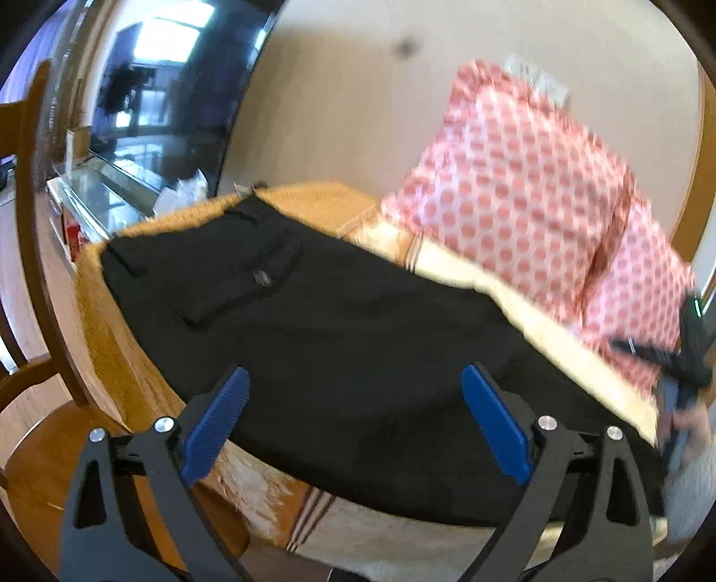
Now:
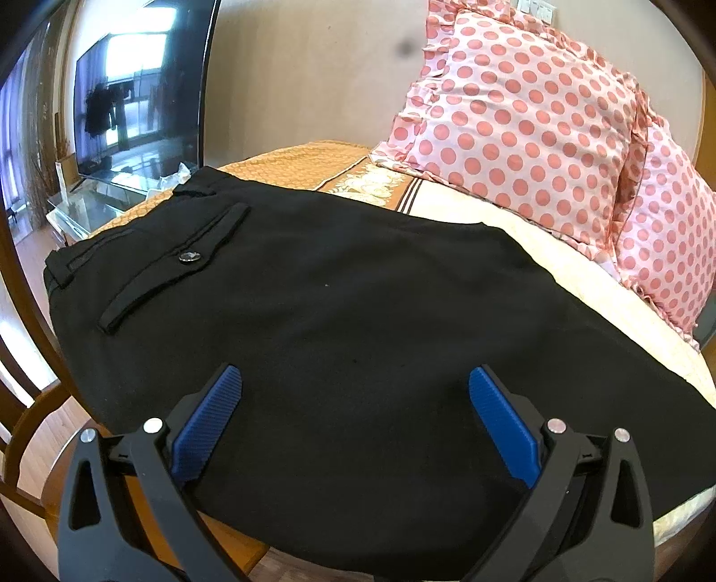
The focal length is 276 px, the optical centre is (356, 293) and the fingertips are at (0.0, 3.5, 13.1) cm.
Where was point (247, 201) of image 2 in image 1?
[296, 235]
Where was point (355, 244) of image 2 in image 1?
[386, 291]
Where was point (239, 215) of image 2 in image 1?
[296, 248]
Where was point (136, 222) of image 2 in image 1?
[195, 229]
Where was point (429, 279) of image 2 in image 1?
[438, 326]
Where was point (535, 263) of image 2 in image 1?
[509, 323]
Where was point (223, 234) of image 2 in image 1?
[286, 261]
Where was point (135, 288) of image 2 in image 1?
[220, 292]
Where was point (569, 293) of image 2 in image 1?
[534, 350]
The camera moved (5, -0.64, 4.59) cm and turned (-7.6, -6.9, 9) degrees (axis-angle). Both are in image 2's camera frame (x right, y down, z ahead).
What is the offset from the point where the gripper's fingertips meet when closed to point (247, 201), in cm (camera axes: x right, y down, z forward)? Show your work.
In image 1: (296, 235)
Lens distortion: too large to triangulate
Depth by eye ≈ 19.3 cm
Right of the camera ≈ -8.4 cm
Down from the camera ≈ -7.2 cm
From the fingertips = (right, down, depth) − fingertips = (-8.4, -7.2, 19.3) − (0.0, 3.5, 13.1) = (-8.4, -10.7, 6.2) cm
Between the fingers? no
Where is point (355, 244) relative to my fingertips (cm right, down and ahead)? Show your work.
In image 1: (386, 291)
Lens distortion: small
With the camera's turn undone = (386, 291) rotated by (7.6, 6.9, -9) degrees = (417, 246)
Shift in x = 417 − 355 = 62 px
Pixels from centre = 417 − 356 = 61 px
Depth = (focal length × move right − pixels from centre × move ahead) ÷ shift = (276 × 5 − 61 × 4.59) ÷ 62 = (1380 − 279.99) ÷ 62 = 1100.01 ÷ 62 = 17.7 cm
Right of the camera = (x − centre x) × depth ÷ focal length = (355 − 356) × 17.7 ÷ 276 = -0.1 cm
Down from the camera = (y − centre y) × depth ÷ focal length = (244 − 293) × 17.7 ÷ 276 = -3.1 cm
From the fingertips = (right, down, depth) − fingertips = (-0.1, -3.1, 17.7) − (0.0, 3.5, 13.1) = (-0.1, -6.6, 4.6) cm
Between the fingers? no
